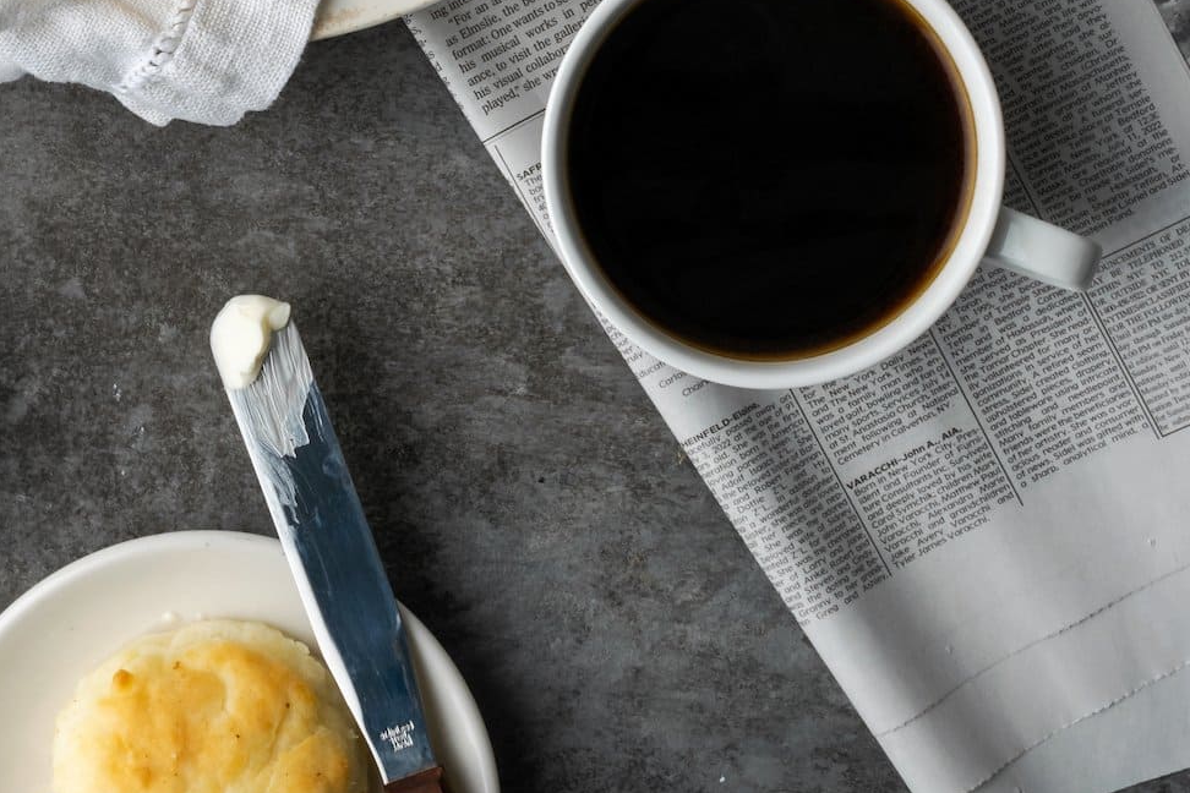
<question>What would you say the width of the knife metal blade is? (Unit: centimeters)</question>
<answer>Roughly 1.8 centimetres.</answer>
<question>Calculate the distance from the white coffee mug at (972, 235) to the knife metal blade at (333, 552). (Unit: centimeters)</question>
<answer>14.9 centimetres</answer>
<question>Work out how far the knife metal blade is from the camera's viewpoint. (Unit: centimeters)</question>
<answer>About 47.2 centimetres.</answer>
